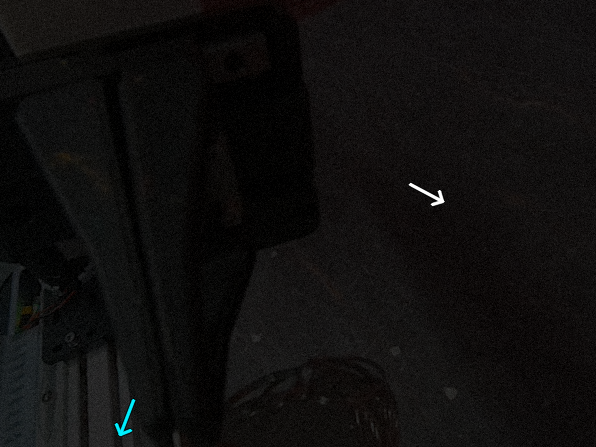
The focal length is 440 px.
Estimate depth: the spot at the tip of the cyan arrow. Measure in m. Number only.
0.351
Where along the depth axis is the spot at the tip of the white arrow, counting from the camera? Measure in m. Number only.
0.396
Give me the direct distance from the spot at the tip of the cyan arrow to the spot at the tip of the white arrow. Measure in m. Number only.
0.332
